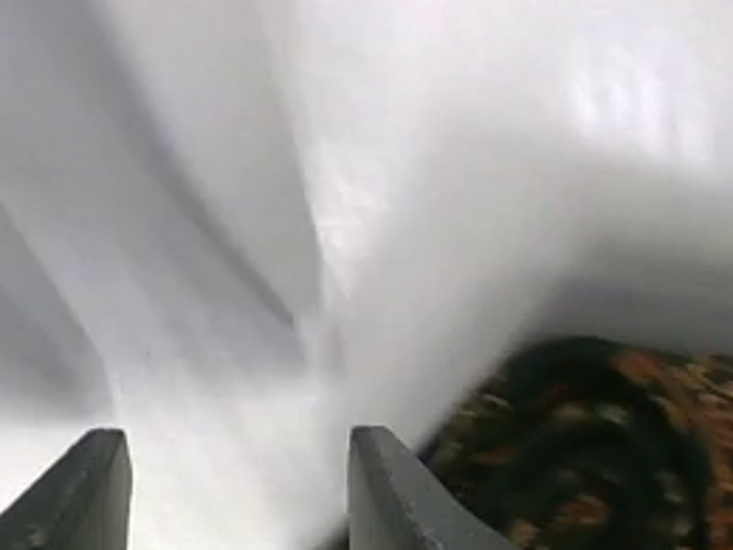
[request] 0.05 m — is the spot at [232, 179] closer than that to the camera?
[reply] no
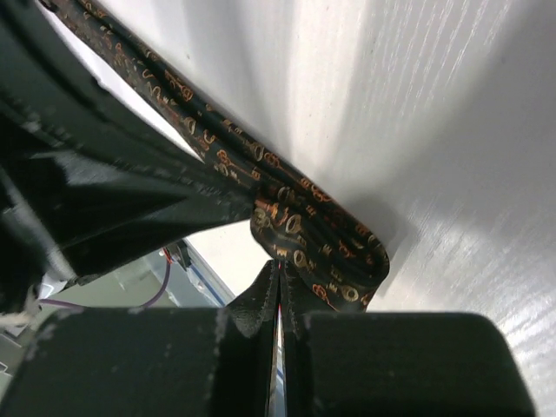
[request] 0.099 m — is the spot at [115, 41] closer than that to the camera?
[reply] no
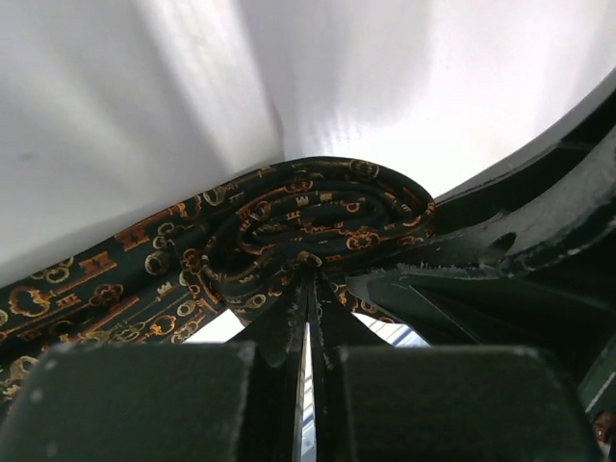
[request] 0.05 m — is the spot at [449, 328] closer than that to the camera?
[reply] no
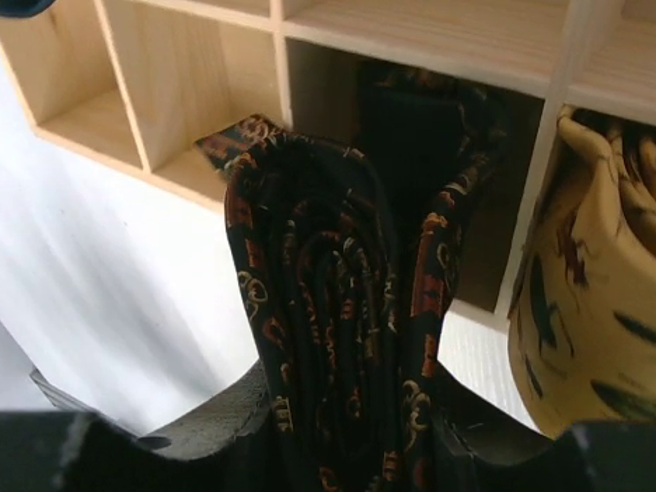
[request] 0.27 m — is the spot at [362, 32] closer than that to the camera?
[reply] yes
